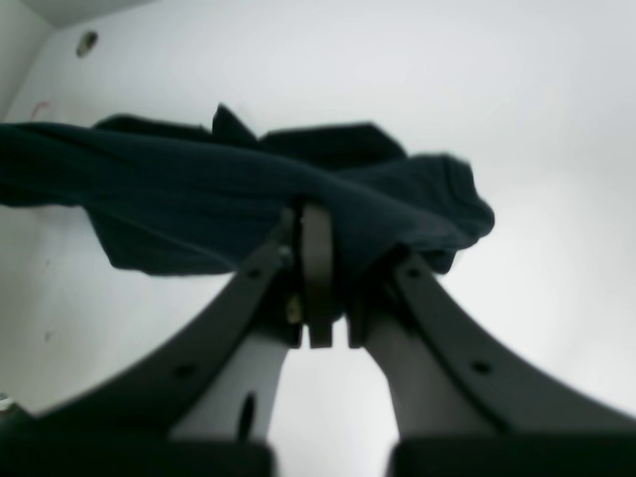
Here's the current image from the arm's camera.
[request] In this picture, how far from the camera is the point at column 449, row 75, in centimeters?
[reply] about 37.4 centimeters
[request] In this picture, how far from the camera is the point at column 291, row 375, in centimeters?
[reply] about 35.8 centimeters
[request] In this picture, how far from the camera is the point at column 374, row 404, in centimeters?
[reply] about 31.5 centimeters
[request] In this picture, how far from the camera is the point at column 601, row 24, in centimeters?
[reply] about 32.1 centimeters
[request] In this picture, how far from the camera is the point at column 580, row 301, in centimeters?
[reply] about 26.7 centimeters
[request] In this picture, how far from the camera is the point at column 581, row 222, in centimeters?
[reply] about 28.1 centimeters
